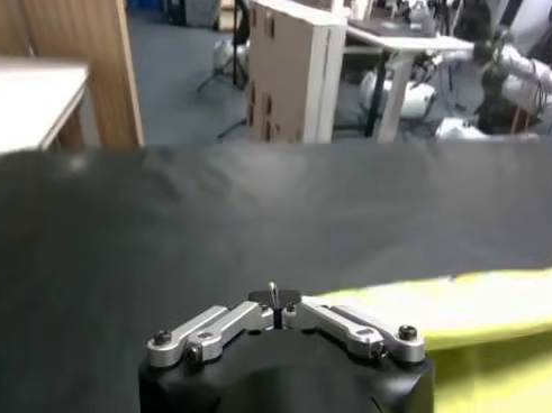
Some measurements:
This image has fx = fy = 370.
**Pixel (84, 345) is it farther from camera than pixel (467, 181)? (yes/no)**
No

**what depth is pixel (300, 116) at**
Approx. 1.30m

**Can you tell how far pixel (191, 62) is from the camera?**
Approx. 3.87m

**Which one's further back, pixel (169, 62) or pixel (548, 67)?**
Pixel (169, 62)

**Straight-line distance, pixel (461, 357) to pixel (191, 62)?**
Approx. 4.08m

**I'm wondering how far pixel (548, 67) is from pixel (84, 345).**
Approx. 2.21m

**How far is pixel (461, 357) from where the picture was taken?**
Approx. 0.28m

